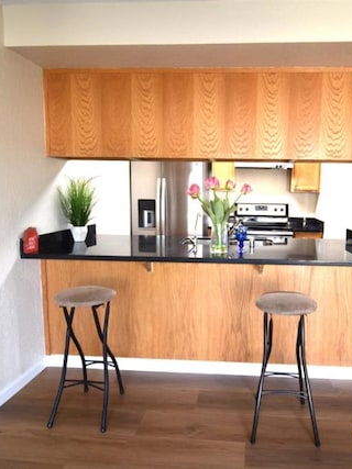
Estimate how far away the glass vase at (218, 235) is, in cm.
237.3
